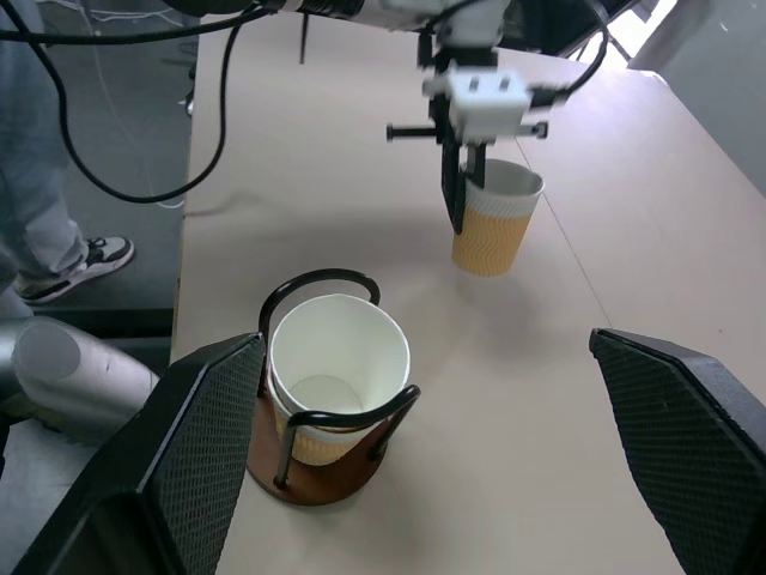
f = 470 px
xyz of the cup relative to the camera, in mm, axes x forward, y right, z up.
(373, 99, 65)

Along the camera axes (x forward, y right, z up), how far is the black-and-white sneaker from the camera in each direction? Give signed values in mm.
(1144, -650, 82)

